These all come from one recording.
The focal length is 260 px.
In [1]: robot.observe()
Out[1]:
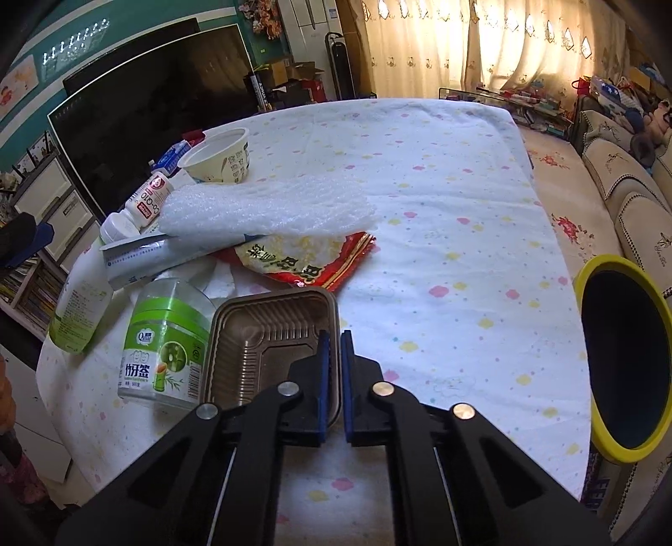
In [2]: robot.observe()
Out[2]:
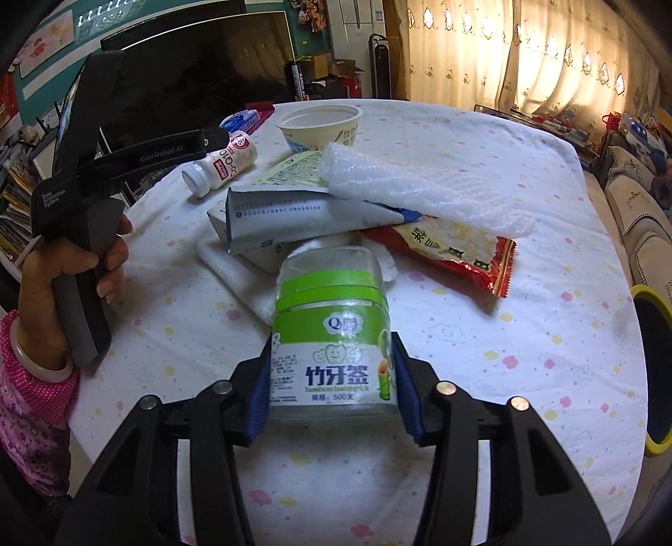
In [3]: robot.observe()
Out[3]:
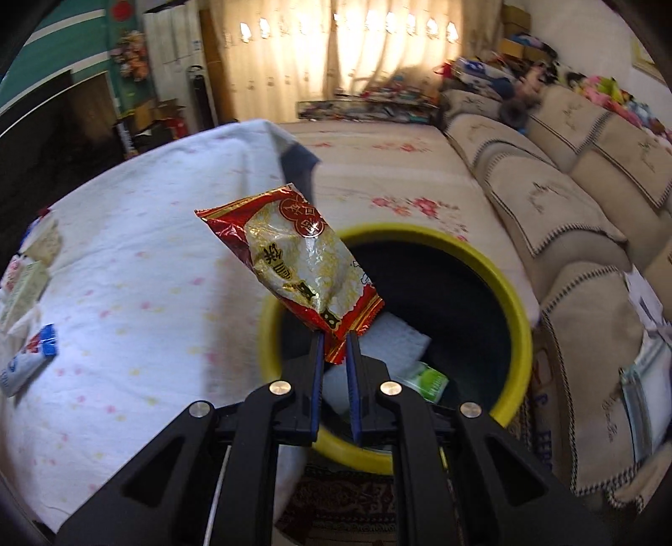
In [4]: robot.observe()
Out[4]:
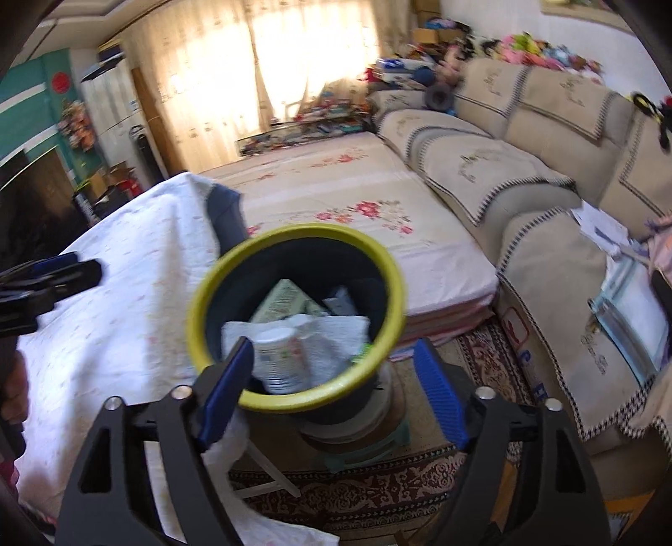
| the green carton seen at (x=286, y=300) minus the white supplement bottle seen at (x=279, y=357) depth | 3.6 inches. |
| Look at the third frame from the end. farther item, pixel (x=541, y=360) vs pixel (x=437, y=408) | Pixel (x=541, y=360). |
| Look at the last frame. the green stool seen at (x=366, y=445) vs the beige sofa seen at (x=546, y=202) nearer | The green stool. |
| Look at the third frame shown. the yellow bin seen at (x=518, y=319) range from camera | 7.3 inches. |
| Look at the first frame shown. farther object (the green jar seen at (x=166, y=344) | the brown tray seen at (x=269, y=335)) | The brown tray. |
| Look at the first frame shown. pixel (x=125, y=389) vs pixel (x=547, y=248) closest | Pixel (x=125, y=389). |
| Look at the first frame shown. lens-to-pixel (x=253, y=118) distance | 15.1 inches. |
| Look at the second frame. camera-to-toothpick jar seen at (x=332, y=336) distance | 3.4 inches. |
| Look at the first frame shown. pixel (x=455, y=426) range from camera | 2.3 inches. |
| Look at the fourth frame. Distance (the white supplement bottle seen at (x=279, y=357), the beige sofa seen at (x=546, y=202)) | 36.8 inches. |
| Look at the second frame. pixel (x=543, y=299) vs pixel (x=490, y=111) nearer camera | Pixel (x=543, y=299). |
